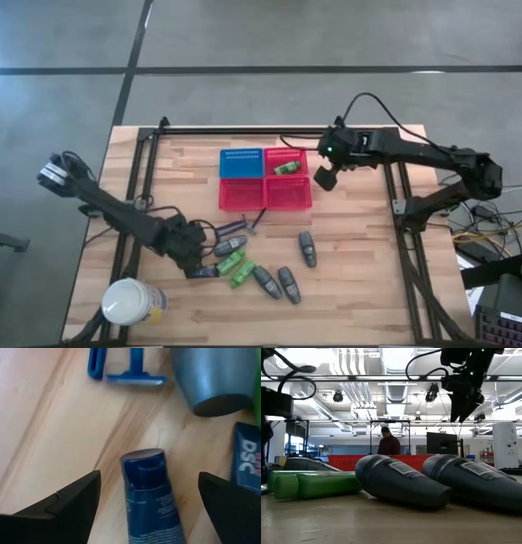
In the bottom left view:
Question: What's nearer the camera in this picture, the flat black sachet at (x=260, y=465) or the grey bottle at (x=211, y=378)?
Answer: The grey bottle.

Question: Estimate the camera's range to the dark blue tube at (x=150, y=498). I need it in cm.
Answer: Approximately 10 cm.

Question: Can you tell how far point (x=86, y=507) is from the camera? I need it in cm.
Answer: Approximately 8 cm.

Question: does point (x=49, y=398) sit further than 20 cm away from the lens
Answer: No.

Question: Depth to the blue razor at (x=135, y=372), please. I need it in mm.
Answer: Approximately 115 mm.

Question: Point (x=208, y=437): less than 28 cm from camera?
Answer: Yes.

